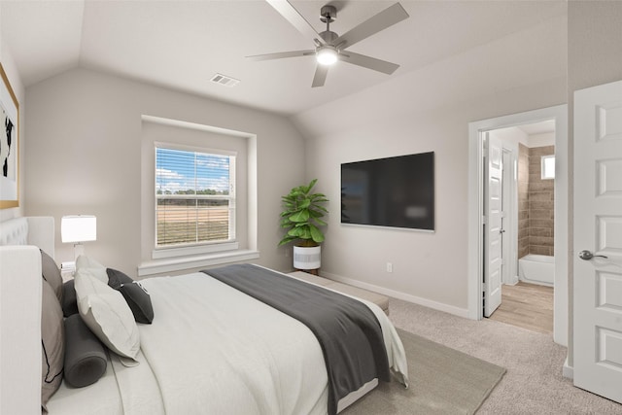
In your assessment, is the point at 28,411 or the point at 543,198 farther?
the point at 543,198

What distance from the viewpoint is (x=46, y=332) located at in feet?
3.77

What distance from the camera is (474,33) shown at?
254cm

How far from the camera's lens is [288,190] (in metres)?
5.18

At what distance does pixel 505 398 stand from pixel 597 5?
2701 millimetres

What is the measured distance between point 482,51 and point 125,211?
414cm

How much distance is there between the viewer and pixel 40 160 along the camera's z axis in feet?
9.94

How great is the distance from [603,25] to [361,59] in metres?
1.60

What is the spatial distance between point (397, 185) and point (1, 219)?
12.6 feet

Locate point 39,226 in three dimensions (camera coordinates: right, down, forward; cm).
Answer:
(-242, 17, 267)

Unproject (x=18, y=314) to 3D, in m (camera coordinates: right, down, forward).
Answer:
(-0.94, 0.34, 0.96)

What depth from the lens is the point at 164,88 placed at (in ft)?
12.4

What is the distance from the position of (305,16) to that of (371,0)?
0.52 metres

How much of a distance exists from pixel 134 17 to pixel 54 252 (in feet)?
8.04

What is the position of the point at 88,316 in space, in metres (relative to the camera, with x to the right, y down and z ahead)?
(-1.01, 0.49, 1.36)

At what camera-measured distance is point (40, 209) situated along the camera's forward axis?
3035 mm

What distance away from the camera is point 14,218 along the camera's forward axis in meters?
2.37

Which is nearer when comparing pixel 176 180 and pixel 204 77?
pixel 204 77

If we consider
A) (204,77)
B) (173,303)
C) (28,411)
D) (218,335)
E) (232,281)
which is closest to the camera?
(28,411)

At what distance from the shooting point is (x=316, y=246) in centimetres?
492

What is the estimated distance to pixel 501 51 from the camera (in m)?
2.73

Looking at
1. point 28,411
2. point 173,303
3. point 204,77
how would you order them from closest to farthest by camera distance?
point 28,411, point 173,303, point 204,77

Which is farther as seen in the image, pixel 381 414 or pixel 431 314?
pixel 431 314
